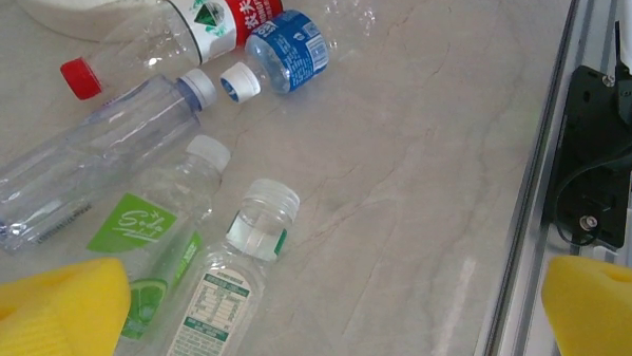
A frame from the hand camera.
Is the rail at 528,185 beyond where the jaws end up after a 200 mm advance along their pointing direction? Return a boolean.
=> true
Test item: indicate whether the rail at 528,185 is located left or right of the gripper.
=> right
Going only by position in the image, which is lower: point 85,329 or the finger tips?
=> point 85,329
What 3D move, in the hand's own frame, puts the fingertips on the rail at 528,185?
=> 184 mm right, 150 mm down, 253 mm forward
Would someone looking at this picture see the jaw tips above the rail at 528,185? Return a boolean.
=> false
